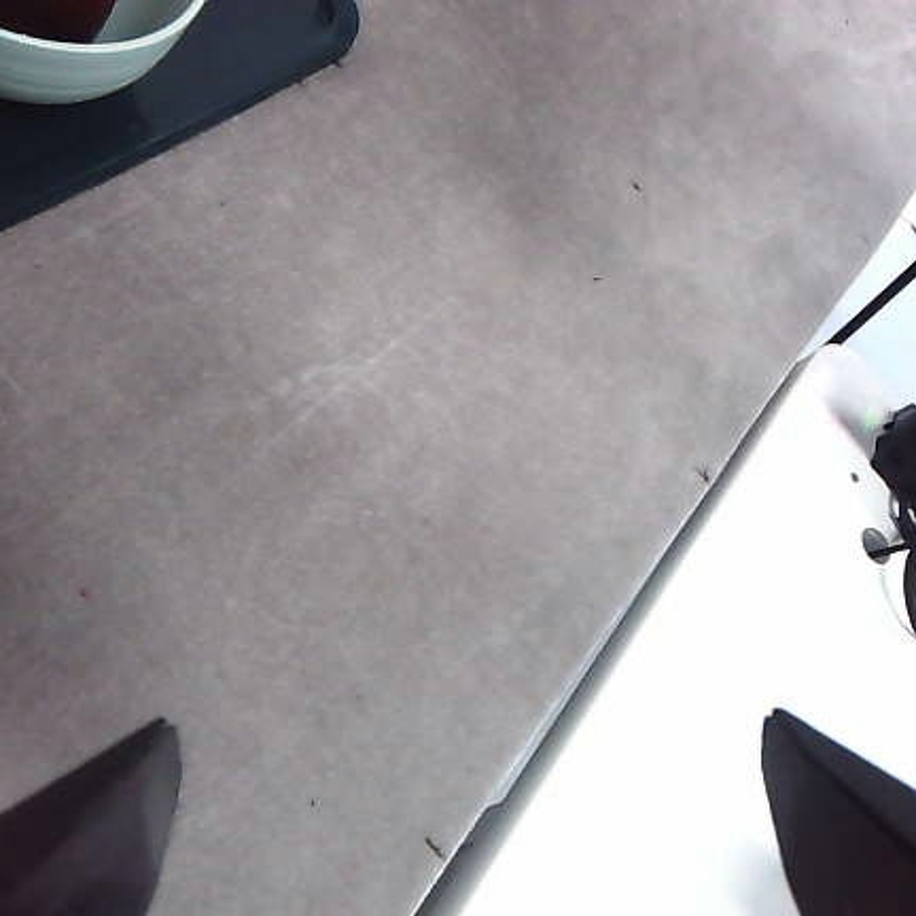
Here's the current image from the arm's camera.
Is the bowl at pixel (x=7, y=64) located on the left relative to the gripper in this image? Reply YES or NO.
YES

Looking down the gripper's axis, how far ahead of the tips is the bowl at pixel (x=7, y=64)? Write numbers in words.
eight inches

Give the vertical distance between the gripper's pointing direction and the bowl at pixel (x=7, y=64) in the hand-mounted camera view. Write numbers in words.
four inches up

